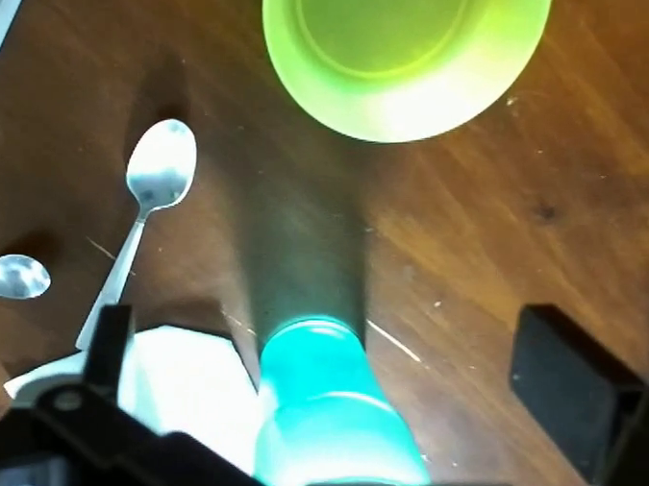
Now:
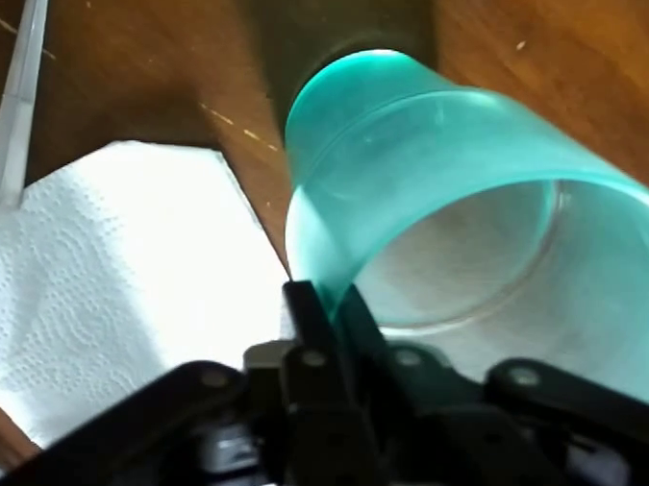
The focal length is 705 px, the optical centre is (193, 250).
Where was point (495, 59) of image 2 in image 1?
[419, 310]
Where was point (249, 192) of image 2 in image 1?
[247, 365]
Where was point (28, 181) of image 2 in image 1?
hidden
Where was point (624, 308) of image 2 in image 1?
out of view
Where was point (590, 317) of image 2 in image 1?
out of view
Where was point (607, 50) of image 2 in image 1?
[498, 314]
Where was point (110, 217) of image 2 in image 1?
[154, 368]
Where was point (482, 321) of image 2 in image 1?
out of view
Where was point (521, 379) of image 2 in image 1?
on the gripper
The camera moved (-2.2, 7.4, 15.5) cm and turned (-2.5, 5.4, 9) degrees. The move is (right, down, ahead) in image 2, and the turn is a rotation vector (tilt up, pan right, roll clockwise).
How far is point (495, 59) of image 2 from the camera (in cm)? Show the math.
Match in image 1: (419, 310)
Lens distortion: small
Corrected for the turn = (419, 310) rotated by (2.5, -5.4, -9) degrees = (352, 248)
Parallax in y = 248 - 59 = 189 px
Pixels from centre = 248 - 250 = -2 px
Depth = (focal length * move down - pixels from centre * move ahead) / parallax = (705 * 7.4 - (-2) * 15.5) / 189 = (5217 - (-31)) / 189 = 5248 / 189 = 27.8 cm
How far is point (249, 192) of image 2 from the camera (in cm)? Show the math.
Match in image 1: (247, 365)
Lens distortion: small
Corrected for the turn = (247, 365) rotated by (2.5, -5.4, -9) degrees = (195, 329)
Parallax in y = 329 - 192 = 137 px
Pixels from centre = 329 - 250 = 79 px
Depth = (focal length * move down - pixels from centre * move ahead) / parallax = (705 * 7.4 - 79 * 15.5) / 137 = (5217 - 1224.5) / 137 = 3992.5 / 137 = 29.1 cm
